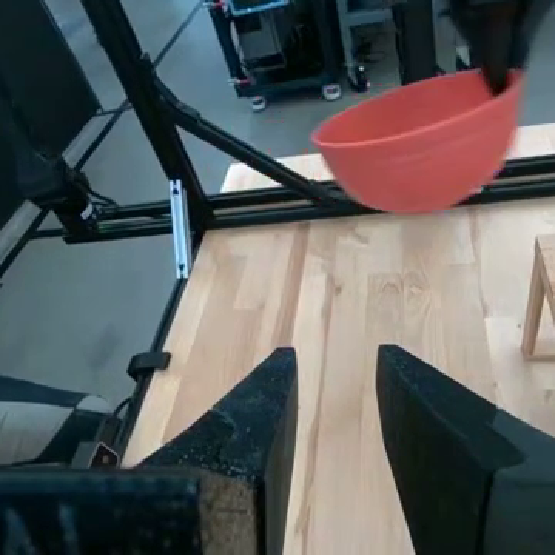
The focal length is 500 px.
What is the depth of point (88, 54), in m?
3.901
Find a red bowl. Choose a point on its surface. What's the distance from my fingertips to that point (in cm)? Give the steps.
Where the fingertips would meet: pixel (333, 364), depth ≈ 10.9 cm
Red bowl: pixel (415, 145), depth ≈ 30.8 cm
Ahead = object depth - fingertip depth = 30.8 - 10.9 = 19.9 cm
Right of the fingertips ≈ 7.0 cm
Down from the fingertips ≈ -10.2 cm
Total distance = √(ahead² + right² + down²) = √(19.9² + 7.0² + (-10.2)²) = 23.4 cm
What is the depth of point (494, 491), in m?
0.057
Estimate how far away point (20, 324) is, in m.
2.162
